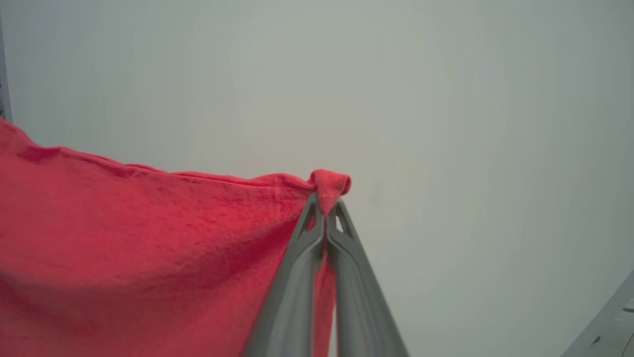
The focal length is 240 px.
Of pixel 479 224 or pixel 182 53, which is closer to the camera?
pixel 479 224

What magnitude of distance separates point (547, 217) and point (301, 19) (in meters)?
0.484

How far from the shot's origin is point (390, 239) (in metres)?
0.407

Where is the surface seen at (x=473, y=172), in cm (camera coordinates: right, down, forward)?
(24.5, -0.9, 37.4)

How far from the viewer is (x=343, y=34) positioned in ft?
1.234

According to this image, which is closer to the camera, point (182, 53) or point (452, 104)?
point (452, 104)

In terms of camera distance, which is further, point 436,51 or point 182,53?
point 182,53

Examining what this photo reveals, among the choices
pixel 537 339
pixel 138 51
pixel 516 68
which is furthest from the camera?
pixel 138 51

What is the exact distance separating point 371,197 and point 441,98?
18.8 centimetres

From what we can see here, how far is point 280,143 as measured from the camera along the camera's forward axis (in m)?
0.430

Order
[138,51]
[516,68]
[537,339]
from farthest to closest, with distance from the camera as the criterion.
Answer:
[138,51] → [537,339] → [516,68]

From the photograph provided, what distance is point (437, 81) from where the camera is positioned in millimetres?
365

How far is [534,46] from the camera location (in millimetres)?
332

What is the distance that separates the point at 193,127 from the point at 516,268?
0.581 m

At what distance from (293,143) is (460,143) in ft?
0.875

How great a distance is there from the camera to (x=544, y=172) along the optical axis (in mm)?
357

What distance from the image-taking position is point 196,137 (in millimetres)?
448

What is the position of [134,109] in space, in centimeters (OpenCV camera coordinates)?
(-34.5, -13.0, 45.6)

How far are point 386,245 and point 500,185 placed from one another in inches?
7.82

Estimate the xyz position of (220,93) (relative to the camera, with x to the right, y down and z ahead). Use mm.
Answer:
(-168, -149, 430)

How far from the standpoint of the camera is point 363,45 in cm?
37.4

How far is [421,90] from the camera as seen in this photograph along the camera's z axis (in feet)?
1.216

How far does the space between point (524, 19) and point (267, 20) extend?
0.385m
